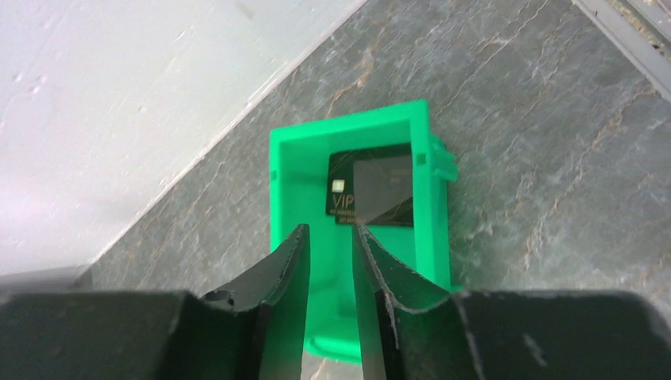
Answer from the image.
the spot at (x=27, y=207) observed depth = 373 millimeters
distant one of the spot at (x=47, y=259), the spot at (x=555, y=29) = the spot at (x=47, y=259)
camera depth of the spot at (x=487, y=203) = 247 millimeters
